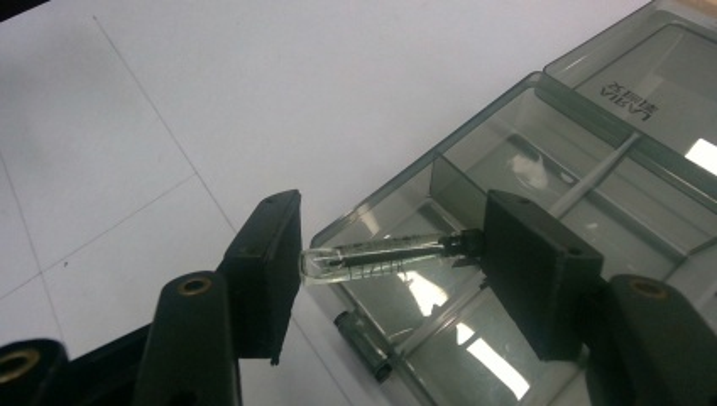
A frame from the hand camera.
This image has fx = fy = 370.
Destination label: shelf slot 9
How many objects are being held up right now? one
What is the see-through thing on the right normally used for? It is used for sorting and storing small items.
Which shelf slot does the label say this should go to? slot 9
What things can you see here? black gripper, clear tube with dark end, divided plastic box
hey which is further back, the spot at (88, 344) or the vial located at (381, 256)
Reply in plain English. Of the two, the spot at (88, 344) and the vial located at (381, 256), the farther is the spot at (88, 344).
